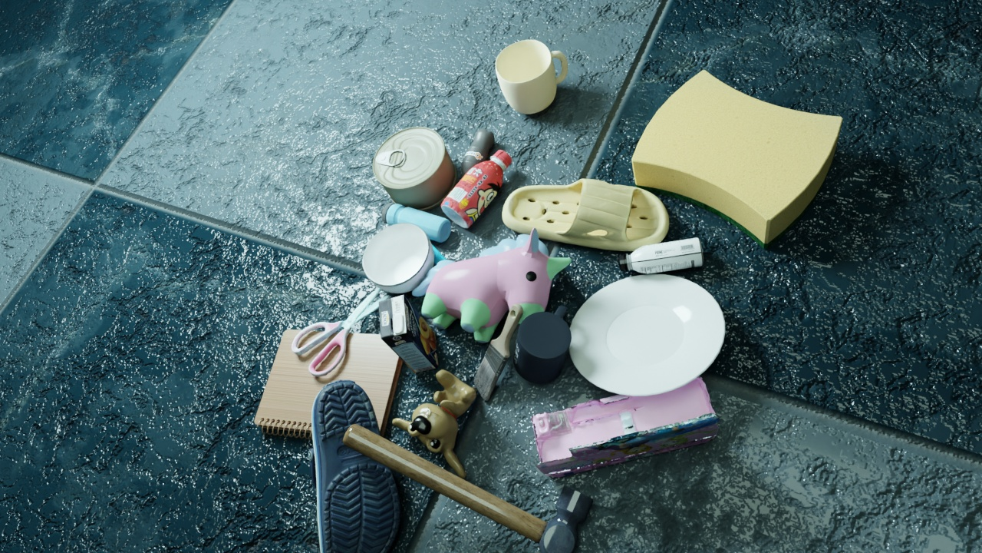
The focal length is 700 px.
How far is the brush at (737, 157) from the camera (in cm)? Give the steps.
Edge pixels: (656, 112), (819, 189)
Physical size across the line of sight: about 26.5 cm
Apparent size = sqrt((819 - 656)^2 + (189 - 112)^2) = 180 px
Distance = focal length * physical size / apparent size = 700 * 26.5 / 180 = 103.1 cm
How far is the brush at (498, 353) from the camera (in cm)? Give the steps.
Edge pixels: (520, 305), (479, 394)
Physical size across the line of sight: about 13.6 cm
Apparent size = sqrt((520 - 479)^2 + (394 - 305)^2) = 98 px
Distance = focal length * physical size / apparent size = 700 * 13.6 / 98 = 97.1 cm
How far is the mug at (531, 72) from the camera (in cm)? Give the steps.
Edge pixels: (530, 39), (530, 114)
Physical size across the line of sight: about 12.8 cm
Apparent size = 114 - 39 = 75 px
Distance = focal length * physical size / apparent size = 700 * 12.8 / 75 = 119.5 cm
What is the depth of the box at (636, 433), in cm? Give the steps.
Edge pixels: (536, 448), (712, 406)
Physical size across the line of sight: about 22.5 cm
Apparent size = sqrt((712 - 536)^2 + (448 - 406)^2) = 181 px
Distance = focal length * physical size / apparent size = 700 * 22.5 / 181 = 87.0 cm
